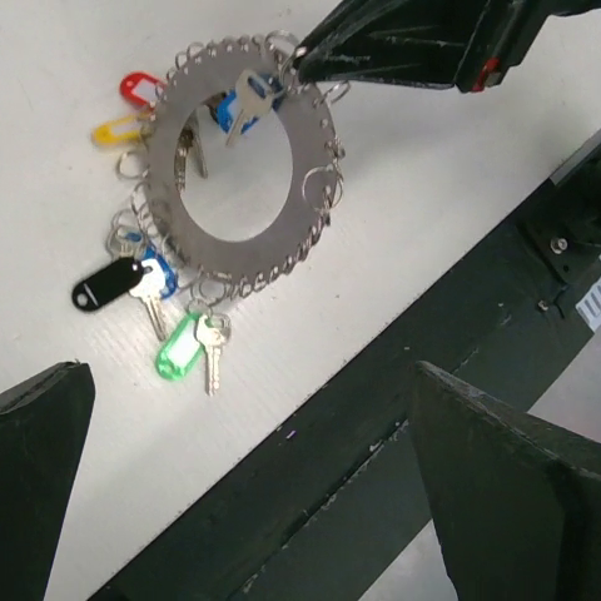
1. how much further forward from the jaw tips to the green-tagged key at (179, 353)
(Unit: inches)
4.7
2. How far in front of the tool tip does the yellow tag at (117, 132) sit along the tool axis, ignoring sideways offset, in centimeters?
23.7
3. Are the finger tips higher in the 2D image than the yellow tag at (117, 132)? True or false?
False
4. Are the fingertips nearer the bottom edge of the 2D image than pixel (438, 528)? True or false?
False
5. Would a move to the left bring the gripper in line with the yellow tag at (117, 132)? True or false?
True
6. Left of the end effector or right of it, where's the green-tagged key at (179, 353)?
left
